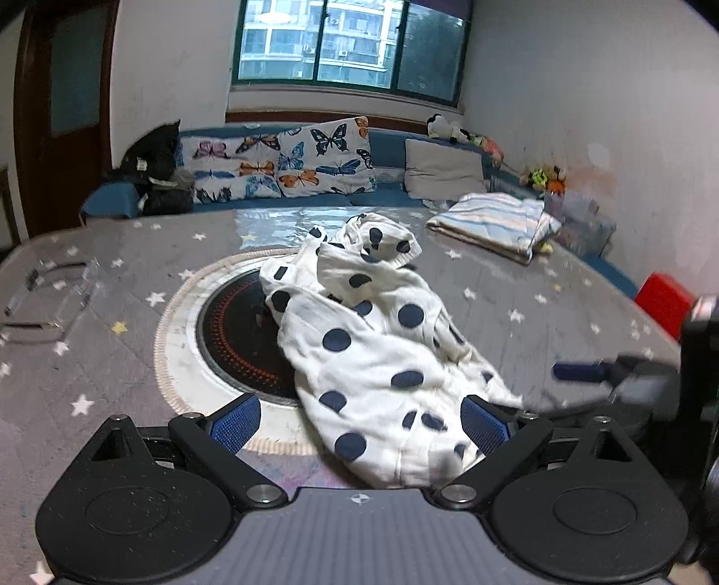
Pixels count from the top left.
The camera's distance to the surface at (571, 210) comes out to 156.8 centimetres.
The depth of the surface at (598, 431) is 7.5 centimetres.
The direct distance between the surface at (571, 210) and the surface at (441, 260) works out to 160.9 centimetres.
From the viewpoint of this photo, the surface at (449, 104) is 266.9 centimetres away.
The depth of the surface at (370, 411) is 20.9 centimetres.
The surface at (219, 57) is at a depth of 148.1 centimetres.
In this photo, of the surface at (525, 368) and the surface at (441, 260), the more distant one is the surface at (441, 260).
